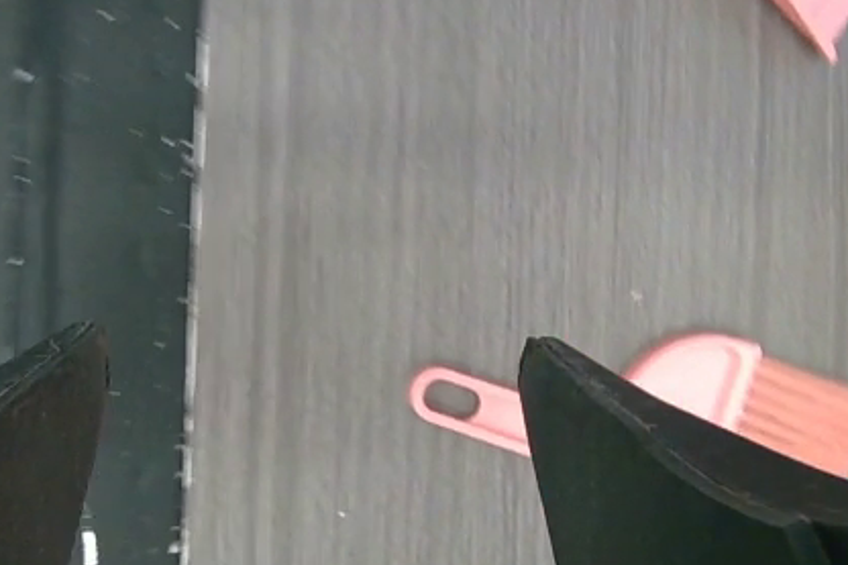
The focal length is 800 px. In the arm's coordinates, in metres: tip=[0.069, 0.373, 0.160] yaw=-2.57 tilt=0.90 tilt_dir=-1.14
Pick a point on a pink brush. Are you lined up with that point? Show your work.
Pink brush: pixel (810, 417)
Going straight down, the gripper lands at: (253, 304)
Offset right in the image ≈ 0.233 m
Offset up in the image ≈ -0.049 m
Image right, in the arm's axes = (cos(yaw), sin(yaw)) = (cos(-2.57), sin(-2.57)) = (-0.841, -0.541)
Image up, in the arm's axes = (-sin(yaw), cos(yaw)) = (0.541, -0.841)
Move = offset right × image right + offset up × image up = 0.233 × (-0.841, -0.541) + (-0.049) × (0.541, -0.841) = (-0.222, -0.085) m
Goal = tip + move = (0.069, 0.373) + (-0.222, -0.085) = (-0.153, 0.288) m
Length of the move = √((-0.222)² + (-0.085)²) = 0.238 m
Lined up (within 0.02 m)? 0.238 ≥ 0.02, so no
